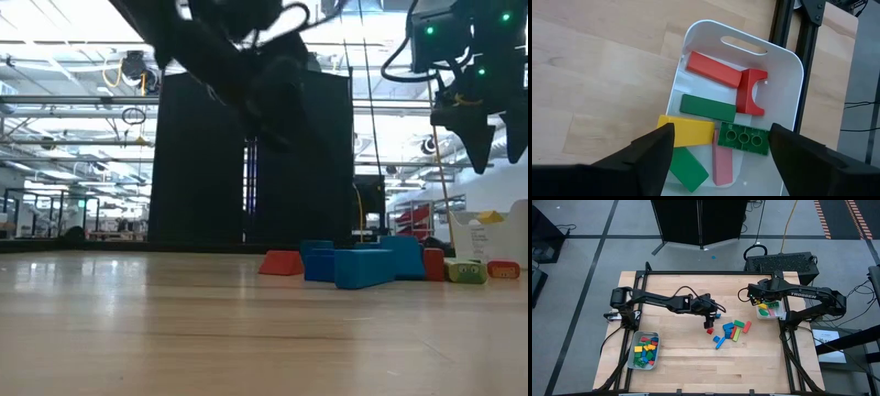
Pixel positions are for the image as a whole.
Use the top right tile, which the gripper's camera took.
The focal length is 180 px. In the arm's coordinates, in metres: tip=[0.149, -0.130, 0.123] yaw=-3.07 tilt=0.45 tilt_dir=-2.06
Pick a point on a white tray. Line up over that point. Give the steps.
White tray: at (793, 60)
Going straight down, the gripper lands at: (691, 114)
Offset right in the picture ≈ 0.109 m
Offset up in the picture ≈ 0.063 m
Picture right, in the arm's axes = (cos(yaw), sin(yaw)) = (cos(-3.07), sin(-3.07)) = (-0.997, -0.072)
Picture up, in the arm's axes = (-sin(yaw), cos(yaw)) = (0.072, -0.997)
Move = offset right × picture right + offset up × picture up = 0.109 × (-0.997, -0.072) + 0.063 × (0.072, -0.997) = (-0.104, -0.071) m
Target = tip + move = (0.149, -0.130) + (-0.104, -0.071) = (0.045, -0.201) m
Distance to move = √((-0.104)² + (-0.071)²) = 0.126 m
Lined up before moving (within 0.02 m)? 0.126 ≥ 0.02, so no
